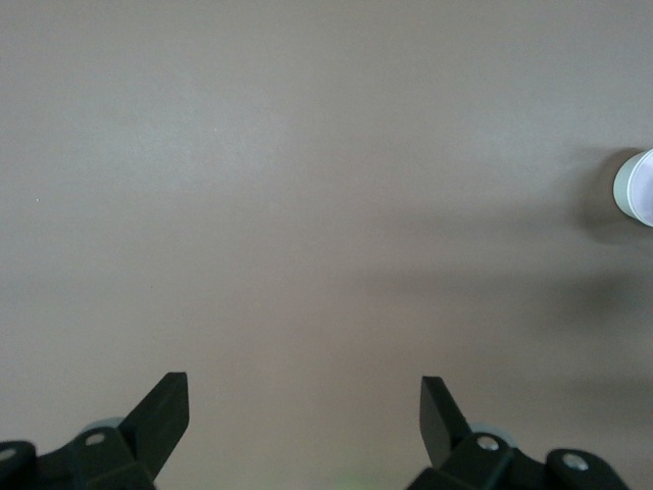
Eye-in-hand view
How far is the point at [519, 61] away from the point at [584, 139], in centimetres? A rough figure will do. about 15 cm
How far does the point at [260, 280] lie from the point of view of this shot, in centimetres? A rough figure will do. about 61 cm
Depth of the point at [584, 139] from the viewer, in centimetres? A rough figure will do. about 57 cm
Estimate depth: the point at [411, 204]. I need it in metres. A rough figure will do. about 0.59 m
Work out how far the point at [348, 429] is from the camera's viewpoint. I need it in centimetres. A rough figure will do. about 65 cm
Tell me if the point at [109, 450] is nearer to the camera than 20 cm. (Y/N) Y
